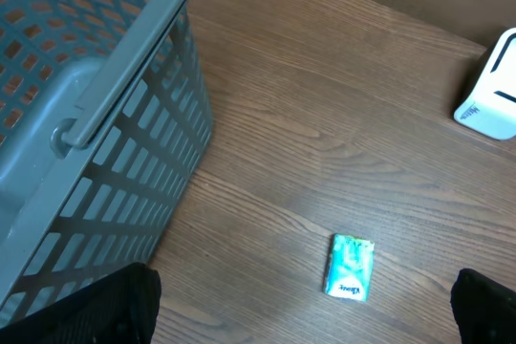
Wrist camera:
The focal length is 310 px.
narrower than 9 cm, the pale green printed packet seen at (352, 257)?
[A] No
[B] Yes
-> B
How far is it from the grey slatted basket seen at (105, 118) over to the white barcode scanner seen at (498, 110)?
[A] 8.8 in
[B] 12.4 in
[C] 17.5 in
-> C
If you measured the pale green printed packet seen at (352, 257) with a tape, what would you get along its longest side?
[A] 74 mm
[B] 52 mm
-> A
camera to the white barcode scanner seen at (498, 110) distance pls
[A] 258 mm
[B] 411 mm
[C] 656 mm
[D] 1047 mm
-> B
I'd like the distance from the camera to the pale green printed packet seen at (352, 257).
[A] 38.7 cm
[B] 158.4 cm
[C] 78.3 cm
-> A
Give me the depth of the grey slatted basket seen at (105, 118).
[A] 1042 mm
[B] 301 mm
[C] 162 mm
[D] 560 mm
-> C
